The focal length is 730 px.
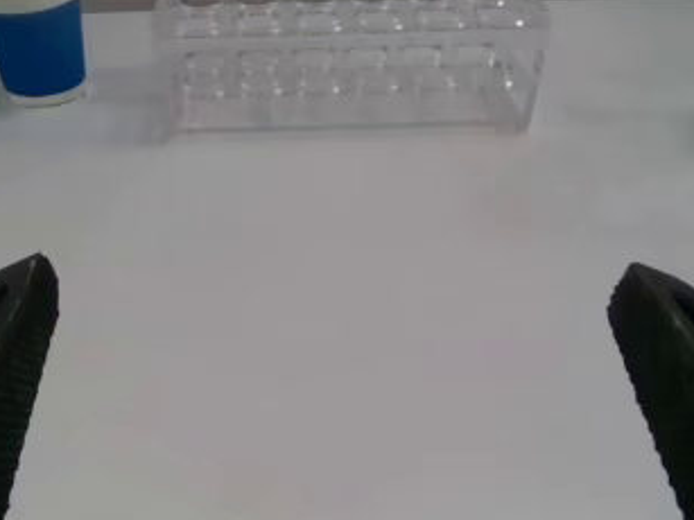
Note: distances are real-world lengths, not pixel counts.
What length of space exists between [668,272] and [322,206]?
17.7 cm

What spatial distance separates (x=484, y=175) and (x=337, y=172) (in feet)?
0.281

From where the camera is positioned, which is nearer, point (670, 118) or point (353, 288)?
point (353, 288)

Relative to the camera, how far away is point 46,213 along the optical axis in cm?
39.8

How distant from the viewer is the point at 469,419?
0.955 ft

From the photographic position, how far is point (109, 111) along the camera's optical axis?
0.499 meters

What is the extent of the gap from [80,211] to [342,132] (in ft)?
0.573

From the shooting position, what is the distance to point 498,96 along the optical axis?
0.488m

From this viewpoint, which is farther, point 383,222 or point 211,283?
point 383,222

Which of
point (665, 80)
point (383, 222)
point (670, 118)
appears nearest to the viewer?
point (383, 222)

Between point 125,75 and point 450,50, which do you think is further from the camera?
point 125,75

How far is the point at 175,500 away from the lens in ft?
0.829

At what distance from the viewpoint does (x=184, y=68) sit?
1.501ft

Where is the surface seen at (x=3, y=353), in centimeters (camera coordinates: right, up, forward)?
(-4.6, -1.2, 9.3)

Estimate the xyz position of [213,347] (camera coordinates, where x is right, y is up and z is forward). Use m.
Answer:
(-0.059, -0.039, 0.318)

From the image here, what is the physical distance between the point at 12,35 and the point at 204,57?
133mm

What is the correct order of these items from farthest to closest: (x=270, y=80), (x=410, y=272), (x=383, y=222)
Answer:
1. (x=270, y=80)
2. (x=383, y=222)
3. (x=410, y=272)

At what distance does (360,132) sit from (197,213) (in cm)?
13.2

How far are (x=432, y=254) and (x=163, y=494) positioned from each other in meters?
0.187

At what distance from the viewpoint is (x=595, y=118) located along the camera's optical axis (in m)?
0.508

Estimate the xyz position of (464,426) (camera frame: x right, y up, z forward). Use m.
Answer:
(0.045, -0.065, 0.289)

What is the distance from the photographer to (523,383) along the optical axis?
1.014ft

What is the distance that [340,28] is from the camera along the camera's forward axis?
0.462 m
